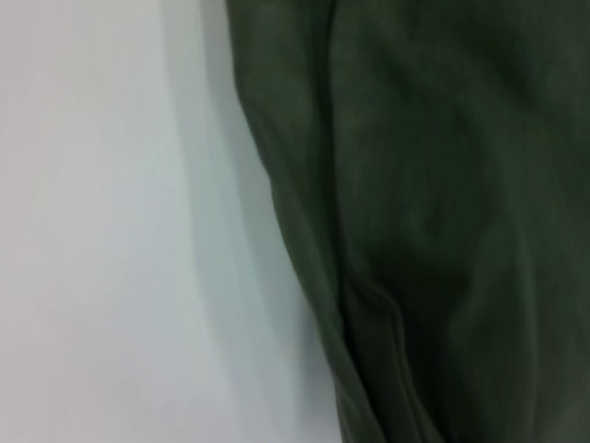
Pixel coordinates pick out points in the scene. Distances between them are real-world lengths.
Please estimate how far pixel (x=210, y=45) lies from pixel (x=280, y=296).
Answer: About 7.7cm.
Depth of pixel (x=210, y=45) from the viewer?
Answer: About 16.4cm.
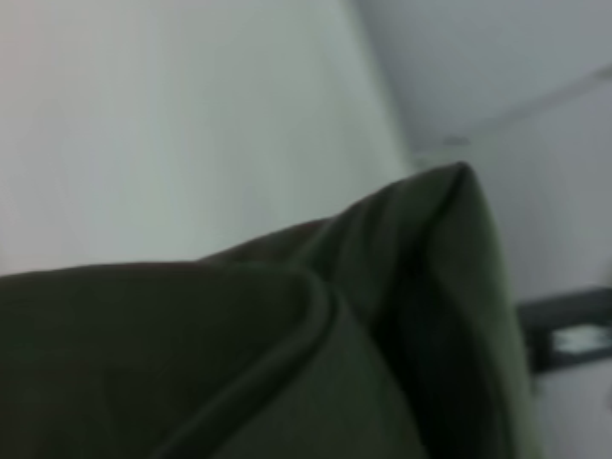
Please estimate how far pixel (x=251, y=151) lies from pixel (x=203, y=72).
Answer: About 5.9cm.
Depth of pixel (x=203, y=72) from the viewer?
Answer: About 64.7cm.
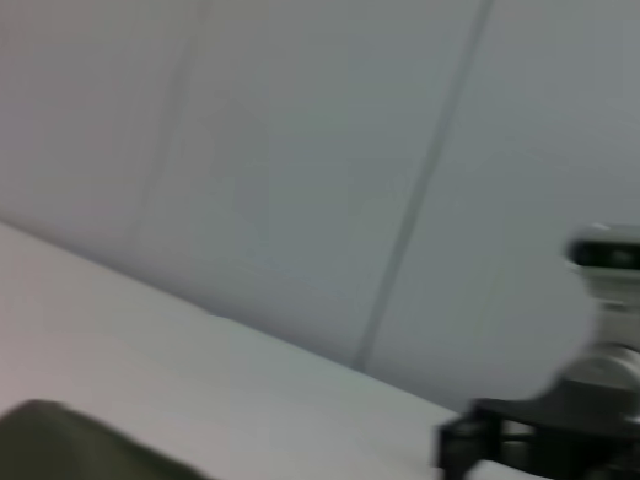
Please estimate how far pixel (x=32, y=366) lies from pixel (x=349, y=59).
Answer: About 54.6cm.
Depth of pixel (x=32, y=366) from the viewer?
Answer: About 60.6cm.
